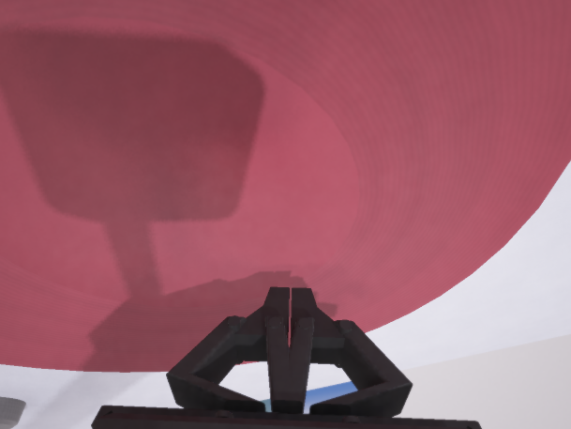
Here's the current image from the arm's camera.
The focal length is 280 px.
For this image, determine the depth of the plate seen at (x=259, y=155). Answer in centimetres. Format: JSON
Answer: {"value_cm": 8.7}
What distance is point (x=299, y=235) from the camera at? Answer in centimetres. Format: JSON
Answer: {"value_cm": 12.1}
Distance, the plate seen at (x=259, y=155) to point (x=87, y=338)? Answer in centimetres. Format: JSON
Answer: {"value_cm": 14.8}
